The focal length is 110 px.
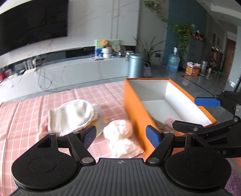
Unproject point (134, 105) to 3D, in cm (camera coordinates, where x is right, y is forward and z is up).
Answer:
(3.8, 33.1, -1.2)

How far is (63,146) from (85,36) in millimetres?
1709

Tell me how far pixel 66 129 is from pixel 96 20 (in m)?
1.67

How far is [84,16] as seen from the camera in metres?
1.21

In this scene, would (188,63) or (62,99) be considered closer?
(62,99)

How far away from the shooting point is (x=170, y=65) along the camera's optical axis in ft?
7.45

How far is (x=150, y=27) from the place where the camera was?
1769 mm

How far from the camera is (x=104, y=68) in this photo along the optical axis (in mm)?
1562

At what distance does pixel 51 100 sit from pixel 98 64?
45.27 inches

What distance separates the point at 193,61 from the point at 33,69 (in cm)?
334.9

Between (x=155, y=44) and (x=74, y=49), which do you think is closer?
(x=74, y=49)

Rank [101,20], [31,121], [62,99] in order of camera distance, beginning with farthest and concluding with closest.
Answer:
[101,20]
[62,99]
[31,121]

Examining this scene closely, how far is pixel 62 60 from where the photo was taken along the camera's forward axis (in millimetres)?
1408

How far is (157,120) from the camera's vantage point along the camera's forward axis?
1.275ft

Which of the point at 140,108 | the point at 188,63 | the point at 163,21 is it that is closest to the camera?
the point at 140,108

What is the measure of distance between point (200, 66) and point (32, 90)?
3.48 metres

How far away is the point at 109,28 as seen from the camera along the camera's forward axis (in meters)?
1.48

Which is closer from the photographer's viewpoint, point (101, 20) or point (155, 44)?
point (101, 20)

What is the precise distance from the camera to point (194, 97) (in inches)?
56.17

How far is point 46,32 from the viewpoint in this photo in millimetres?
1020

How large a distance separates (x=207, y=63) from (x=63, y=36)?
386.1 cm

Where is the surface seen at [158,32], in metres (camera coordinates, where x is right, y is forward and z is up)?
(0.773, 1.899, 1.405)

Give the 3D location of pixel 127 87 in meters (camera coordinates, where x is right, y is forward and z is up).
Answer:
(0.021, 0.388, 0.047)
